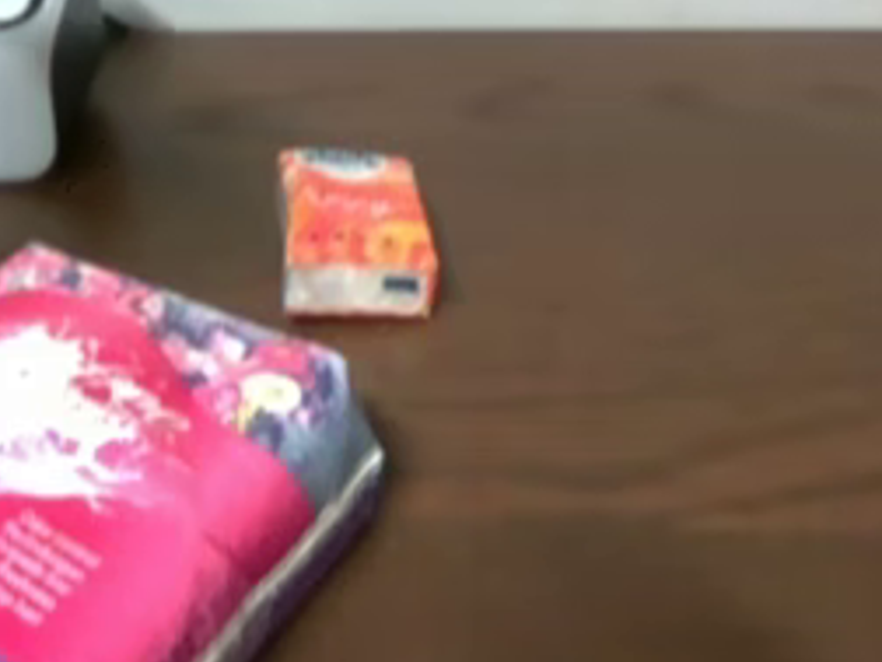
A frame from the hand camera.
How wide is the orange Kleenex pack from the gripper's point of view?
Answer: Probably around 4.9 centimeters.
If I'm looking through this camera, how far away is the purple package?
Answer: The depth is 25.5 centimeters.
